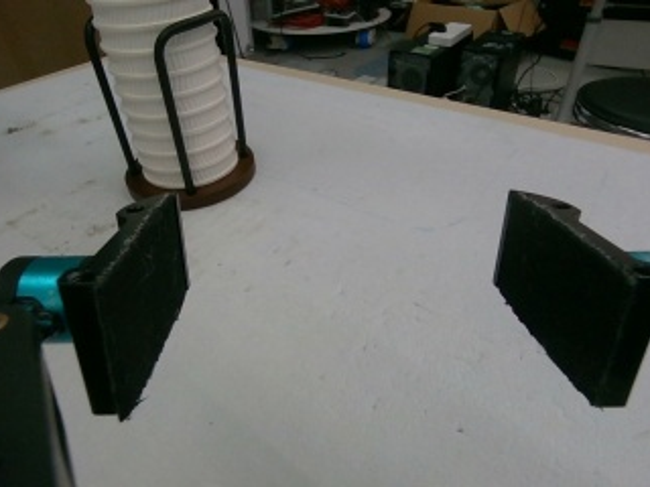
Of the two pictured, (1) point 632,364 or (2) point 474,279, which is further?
(2) point 474,279

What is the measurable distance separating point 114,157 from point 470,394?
0.36 metres

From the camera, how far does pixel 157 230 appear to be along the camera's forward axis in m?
0.09

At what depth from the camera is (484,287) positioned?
26.1 centimetres

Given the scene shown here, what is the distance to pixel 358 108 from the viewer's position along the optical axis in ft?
1.54

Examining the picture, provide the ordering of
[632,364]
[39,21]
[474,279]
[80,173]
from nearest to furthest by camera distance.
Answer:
[632,364]
[474,279]
[80,173]
[39,21]

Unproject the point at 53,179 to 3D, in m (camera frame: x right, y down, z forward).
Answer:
(-0.237, -0.056, 0.374)

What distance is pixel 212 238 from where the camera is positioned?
11.95 inches

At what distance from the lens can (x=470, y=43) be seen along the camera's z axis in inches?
66.15

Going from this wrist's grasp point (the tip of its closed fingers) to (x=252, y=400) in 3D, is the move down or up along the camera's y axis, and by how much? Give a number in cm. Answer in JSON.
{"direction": "down", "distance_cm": 6.8}

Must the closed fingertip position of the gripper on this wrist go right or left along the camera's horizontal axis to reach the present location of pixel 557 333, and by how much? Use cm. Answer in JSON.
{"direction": "right", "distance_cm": 4.2}

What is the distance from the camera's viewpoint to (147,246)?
8.3 centimetres

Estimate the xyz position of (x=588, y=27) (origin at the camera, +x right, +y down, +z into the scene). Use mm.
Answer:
(883, -728, 1511)

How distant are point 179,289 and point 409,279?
190 mm

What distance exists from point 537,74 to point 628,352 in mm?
2586

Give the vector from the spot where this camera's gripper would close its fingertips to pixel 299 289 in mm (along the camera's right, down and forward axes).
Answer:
(-19, 21, 150)

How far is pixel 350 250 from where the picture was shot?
29.0 centimetres

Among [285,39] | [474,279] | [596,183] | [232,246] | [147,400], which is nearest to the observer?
[147,400]

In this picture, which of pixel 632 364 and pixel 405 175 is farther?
pixel 405 175

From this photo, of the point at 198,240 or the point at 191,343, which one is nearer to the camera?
the point at 191,343

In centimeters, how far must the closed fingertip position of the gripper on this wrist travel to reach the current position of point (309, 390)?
11.7

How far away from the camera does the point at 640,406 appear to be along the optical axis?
201 millimetres

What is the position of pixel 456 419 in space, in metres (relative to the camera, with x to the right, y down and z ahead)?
(0.058, 0.078, 0.198)

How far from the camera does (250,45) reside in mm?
2634

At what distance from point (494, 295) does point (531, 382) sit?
0.06 meters

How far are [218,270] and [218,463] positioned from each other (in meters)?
0.12

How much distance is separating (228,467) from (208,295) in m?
0.10
